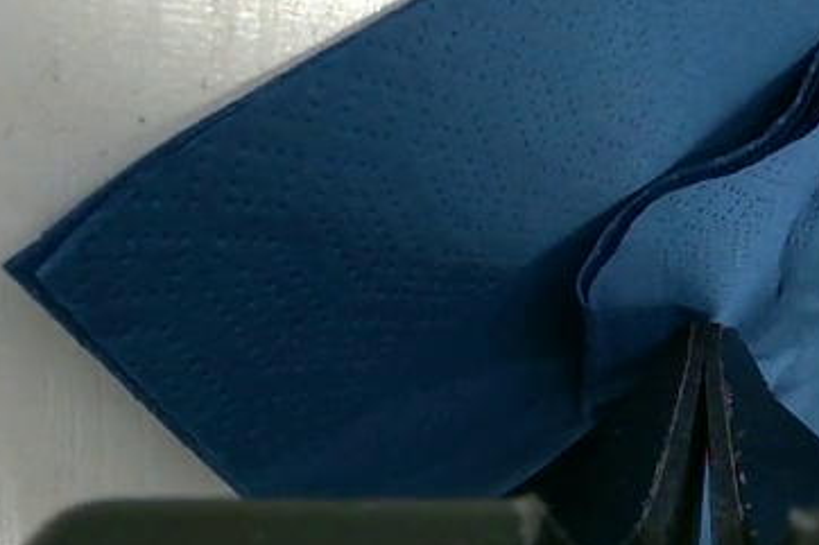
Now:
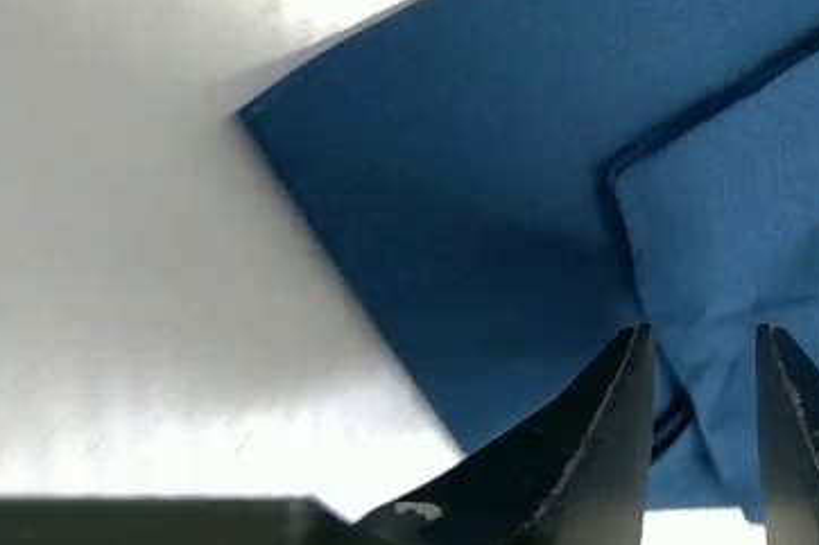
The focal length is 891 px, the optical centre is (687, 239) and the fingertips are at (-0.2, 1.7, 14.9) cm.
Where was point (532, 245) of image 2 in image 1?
[475, 341]
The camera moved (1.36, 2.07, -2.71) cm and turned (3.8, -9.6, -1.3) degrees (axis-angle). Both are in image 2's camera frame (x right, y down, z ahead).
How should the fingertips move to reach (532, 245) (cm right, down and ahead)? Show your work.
Same point in image 1: (475, 341)
Lens distortion: small
With the camera's turn undone = (475, 341) rotated by (-3.8, 9.6, 1.3) degrees = (624, 395)
Shift in y = 395 - 245 = 150 px
Pixels from centre = 395 - 239 = 156 px
Depth = (focal length * move down - pixels from centre * move ahead) / shift = (891 * 2.07 - 156 * (-2.71)) / 150 = (1844.37 - (-422.76)) / 150 = 2267.13 / 150 = 15.1 cm
Right of the camera = (x - centre x) * depth / focal length = (532 - 687) * 15.1 / 891 = -2.6 cm
Down from the camera = (y - centre y) * depth / focal length = (245 - 239) * 15.1 / 891 = 0.1 cm
Offset = (right, down, depth) - fingertips = (-2.6, 0.1, 15.1) - (-0.2, 1.7, 14.9) = (-2.4, -1.6, 0.2) cm
Between the fingers? maybe
